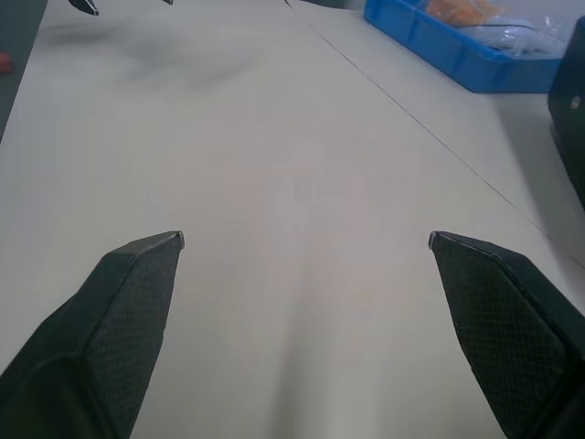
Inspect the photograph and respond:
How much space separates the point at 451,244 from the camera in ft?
0.295

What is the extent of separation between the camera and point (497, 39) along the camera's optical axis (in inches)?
20.25

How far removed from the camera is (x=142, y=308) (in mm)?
72

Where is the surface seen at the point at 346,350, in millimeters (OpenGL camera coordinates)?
(31, -71, -190)

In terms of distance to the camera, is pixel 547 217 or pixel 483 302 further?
pixel 547 217

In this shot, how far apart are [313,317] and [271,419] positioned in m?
0.058

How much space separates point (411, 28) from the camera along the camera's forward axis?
599 millimetres

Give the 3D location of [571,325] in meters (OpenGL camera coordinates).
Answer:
(0.046, -0.017, -0.057)

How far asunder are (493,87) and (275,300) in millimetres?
491

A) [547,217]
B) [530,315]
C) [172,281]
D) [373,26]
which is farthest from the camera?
[373,26]

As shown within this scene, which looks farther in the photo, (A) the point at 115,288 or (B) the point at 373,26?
(B) the point at 373,26

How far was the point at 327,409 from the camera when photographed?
0.169 metres

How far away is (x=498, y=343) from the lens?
0.069 m

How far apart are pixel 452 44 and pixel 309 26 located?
236 millimetres

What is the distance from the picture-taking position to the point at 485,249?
0.077 m

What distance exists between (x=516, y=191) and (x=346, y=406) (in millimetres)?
273

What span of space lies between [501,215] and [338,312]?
0.620 ft

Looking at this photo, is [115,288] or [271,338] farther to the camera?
[271,338]

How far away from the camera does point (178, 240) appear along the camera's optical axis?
0.321 feet

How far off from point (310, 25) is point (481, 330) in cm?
66.4

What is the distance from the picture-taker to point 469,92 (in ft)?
1.690

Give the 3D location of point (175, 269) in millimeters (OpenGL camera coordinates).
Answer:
(-30, -14, -94)

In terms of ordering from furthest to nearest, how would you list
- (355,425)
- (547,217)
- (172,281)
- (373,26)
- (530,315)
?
(373,26) > (547,217) > (355,425) > (172,281) > (530,315)
